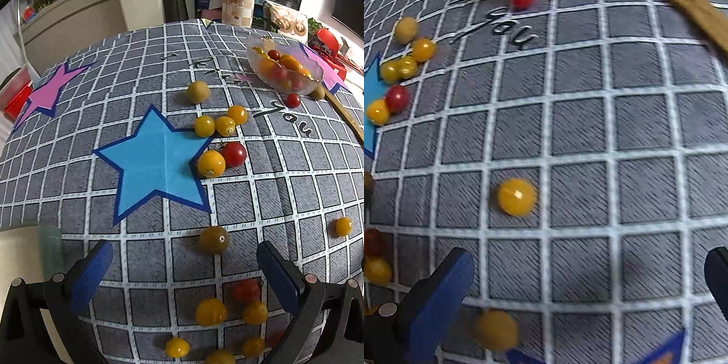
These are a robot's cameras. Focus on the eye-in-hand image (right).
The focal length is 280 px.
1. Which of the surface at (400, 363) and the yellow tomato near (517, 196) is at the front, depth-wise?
Going with the surface at (400, 363).
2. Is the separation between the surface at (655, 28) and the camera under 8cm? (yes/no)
no
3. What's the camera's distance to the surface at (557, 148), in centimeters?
Approximately 16.6cm.
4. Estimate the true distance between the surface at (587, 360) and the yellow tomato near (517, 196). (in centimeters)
10.3cm
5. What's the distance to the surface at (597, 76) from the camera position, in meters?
Maybe 0.172m.
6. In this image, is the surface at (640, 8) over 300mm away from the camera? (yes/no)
no
